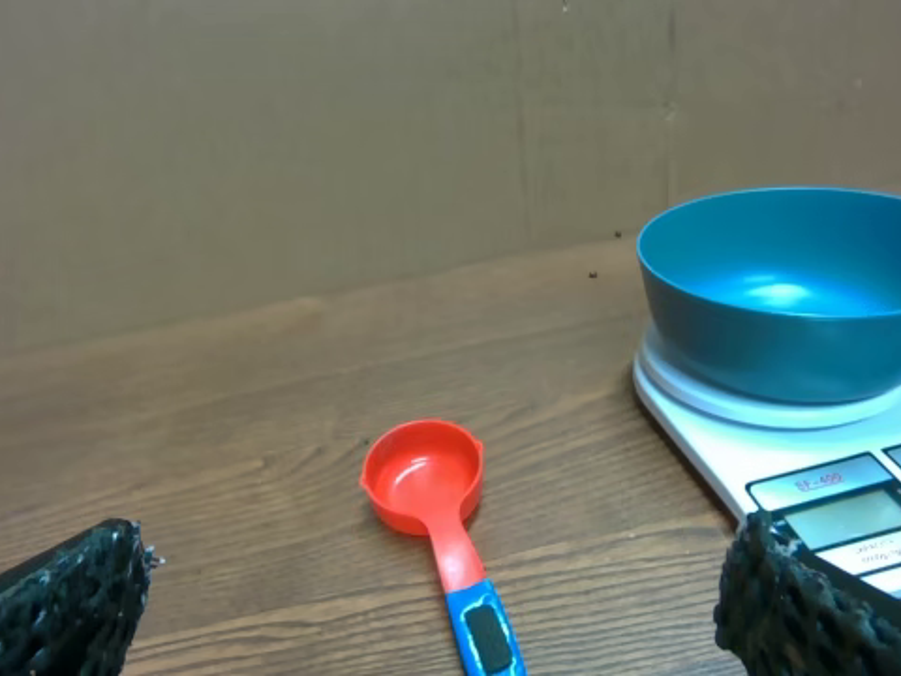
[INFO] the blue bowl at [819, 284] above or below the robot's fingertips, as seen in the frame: above
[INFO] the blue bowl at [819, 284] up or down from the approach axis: down
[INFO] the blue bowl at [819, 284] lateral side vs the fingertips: right
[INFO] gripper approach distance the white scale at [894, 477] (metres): 0.15
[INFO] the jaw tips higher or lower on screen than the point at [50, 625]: higher
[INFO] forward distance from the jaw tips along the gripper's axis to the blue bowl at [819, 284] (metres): 0.29
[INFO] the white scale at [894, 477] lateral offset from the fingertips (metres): 0.21 to the right
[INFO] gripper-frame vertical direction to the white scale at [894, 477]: down
